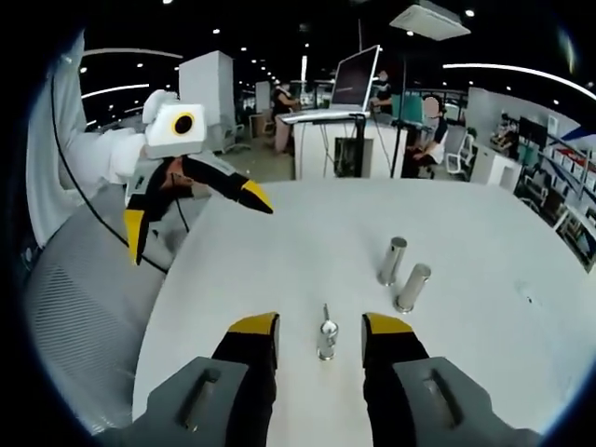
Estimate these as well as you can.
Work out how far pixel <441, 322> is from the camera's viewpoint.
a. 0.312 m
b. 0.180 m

b

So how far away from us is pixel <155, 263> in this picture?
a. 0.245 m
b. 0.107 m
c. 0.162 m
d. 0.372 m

a

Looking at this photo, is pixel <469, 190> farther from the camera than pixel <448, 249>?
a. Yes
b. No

a

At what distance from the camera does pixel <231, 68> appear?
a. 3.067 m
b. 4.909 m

a

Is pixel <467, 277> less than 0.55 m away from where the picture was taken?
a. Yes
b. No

a

